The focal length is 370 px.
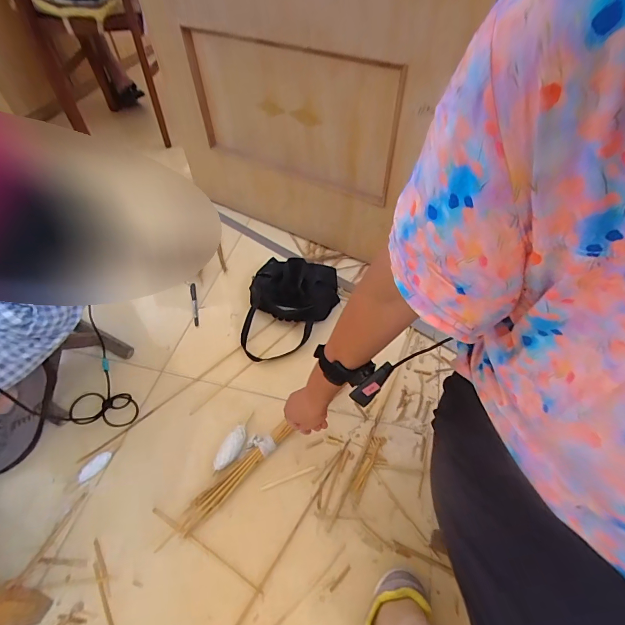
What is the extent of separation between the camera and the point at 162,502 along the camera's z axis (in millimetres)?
637

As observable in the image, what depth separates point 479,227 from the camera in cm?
20.6

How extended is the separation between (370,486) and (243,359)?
36.7 centimetres

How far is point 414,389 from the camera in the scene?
0.763 metres

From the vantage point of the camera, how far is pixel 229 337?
2.786 ft

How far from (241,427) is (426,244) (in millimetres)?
569

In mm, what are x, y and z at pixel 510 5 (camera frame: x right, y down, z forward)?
(90, -140, 167)

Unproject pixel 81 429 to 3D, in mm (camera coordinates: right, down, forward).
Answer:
(-444, 224, 702)

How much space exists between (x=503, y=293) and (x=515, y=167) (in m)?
0.083

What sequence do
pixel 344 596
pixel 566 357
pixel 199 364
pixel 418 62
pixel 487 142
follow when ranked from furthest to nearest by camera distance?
pixel 199 364 > pixel 418 62 > pixel 344 596 > pixel 566 357 > pixel 487 142

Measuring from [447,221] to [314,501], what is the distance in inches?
22.26

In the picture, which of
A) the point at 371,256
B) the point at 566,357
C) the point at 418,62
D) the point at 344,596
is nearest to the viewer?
the point at 566,357

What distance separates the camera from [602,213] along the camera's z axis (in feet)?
0.563

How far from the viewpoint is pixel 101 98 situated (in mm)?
1481

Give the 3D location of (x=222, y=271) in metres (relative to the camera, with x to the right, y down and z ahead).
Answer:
(-0.244, -0.112, 0.990)

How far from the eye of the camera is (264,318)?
85.6 centimetres

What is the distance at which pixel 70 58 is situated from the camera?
132.0 cm

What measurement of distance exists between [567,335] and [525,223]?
0.082 m

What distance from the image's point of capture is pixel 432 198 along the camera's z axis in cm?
22.3

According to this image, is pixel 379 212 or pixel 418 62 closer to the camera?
pixel 418 62

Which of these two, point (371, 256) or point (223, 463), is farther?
point (371, 256)

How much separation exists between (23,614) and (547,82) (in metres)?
0.782

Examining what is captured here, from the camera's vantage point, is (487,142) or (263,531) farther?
(263,531)
